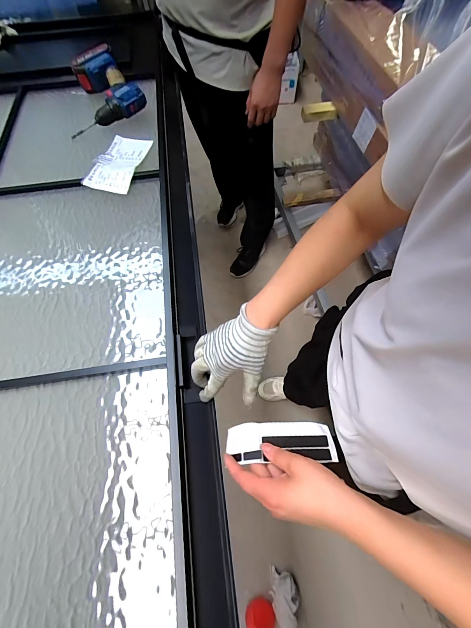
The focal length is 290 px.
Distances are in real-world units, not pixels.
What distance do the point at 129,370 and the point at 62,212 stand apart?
1.387 feet

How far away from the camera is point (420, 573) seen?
240 mm

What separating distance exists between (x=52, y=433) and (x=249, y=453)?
29.8cm

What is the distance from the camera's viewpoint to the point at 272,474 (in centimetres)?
33.2

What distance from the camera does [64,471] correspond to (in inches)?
16.02

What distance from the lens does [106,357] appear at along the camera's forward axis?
487mm

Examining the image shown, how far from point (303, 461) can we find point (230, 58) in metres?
1.02

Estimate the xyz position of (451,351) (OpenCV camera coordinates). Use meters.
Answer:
(0.154, 0.027, 0.205)

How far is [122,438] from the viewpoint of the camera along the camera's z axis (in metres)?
0.42

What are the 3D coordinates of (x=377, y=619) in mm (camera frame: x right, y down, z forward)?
(498, 1073, 1012)

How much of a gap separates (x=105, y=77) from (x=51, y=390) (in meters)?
0.83

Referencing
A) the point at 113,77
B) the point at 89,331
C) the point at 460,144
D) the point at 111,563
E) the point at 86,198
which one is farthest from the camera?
the point at 113,77

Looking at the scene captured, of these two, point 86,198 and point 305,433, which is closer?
point 305,433

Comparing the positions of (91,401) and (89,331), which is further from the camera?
(89,331)

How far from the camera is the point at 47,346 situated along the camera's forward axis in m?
0.50

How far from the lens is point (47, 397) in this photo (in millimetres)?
453

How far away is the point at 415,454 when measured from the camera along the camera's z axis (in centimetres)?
24.5

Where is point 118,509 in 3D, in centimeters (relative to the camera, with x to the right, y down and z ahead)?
(-15.6, 26.1, 38.5)

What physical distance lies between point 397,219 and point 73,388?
522mm

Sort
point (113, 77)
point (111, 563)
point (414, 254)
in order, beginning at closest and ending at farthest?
point (414, 254), point (111, 563), point (113, 77)

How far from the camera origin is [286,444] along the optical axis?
357mm

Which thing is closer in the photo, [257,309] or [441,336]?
[441,336]

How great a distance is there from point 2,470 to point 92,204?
51.8 cm
